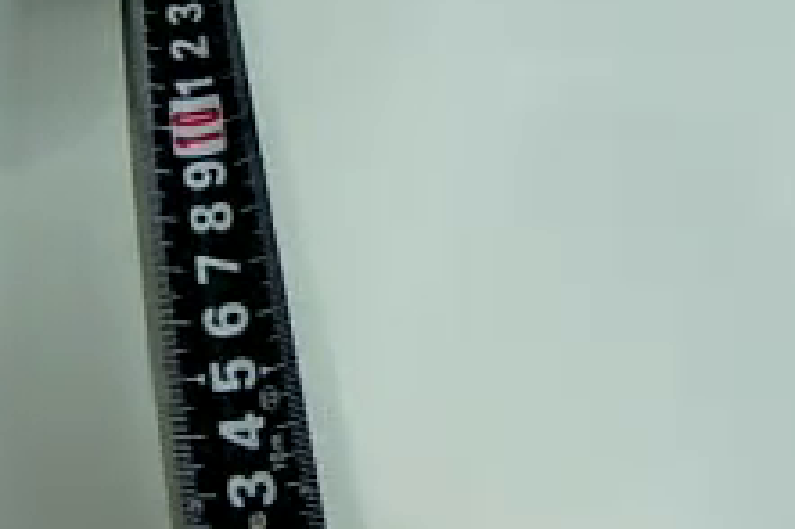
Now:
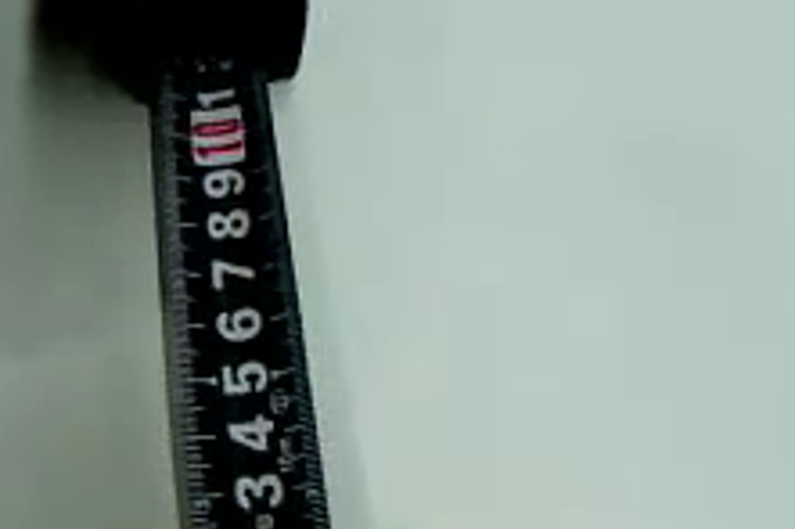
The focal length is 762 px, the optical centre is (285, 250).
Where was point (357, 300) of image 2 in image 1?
[308, 114]
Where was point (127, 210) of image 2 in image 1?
[99, 51]
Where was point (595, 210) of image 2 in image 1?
[527, 39]
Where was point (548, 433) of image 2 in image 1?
[491, 227]
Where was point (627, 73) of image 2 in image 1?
out of view
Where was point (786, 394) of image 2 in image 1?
[723, 203]
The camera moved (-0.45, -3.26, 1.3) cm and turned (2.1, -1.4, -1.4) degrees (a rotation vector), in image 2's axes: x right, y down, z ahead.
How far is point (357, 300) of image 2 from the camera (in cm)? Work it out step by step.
In image 1: (308, 114)
Lens distortion: small
Corrected for the turn = (308, 114) rotated by (-2.1, 1.4, 1.4) degrees = (329, 143)
Parallax in y = 143 - 300 = -157 px
Pixels from centre = 143 - 250 = -107 px
Depth = (focal length * move down - pixels from centre * move ahead) / parallax = (762 * (-3.26) - (-107) * 1.3) / (-157) = (-2484.12 - (-139.1)) / (-157) = -2345.02 / (-157) = 14.9 cm
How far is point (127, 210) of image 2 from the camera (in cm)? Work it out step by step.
In image 1: (99, 51)
Lens distortion: too large to triangulate
Estimated depth ≈ 15.8 cm
